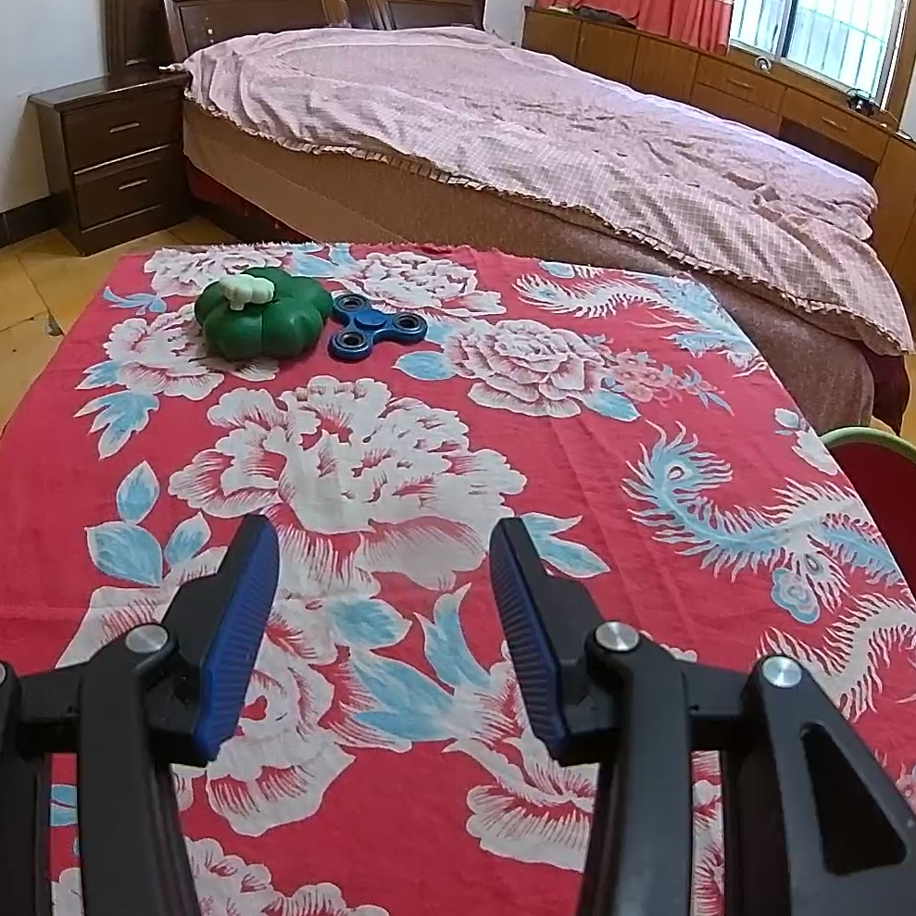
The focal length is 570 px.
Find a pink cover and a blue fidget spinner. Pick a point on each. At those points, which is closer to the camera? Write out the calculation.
Pink cover: at (520, 133), depth ~ 107.8 cm
Blue fidget spinner: at (376, 330), depth ~ 39.4 cm
Comparison: 39.4 < 107.8
Answer: blue fidget spinner
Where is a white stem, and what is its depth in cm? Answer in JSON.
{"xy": [245, 292], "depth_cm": 35.4}
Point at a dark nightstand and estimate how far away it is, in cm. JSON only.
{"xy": [112, 161], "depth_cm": 148.9}
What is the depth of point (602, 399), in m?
0.36
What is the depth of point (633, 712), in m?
0.06
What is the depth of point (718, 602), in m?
0.24
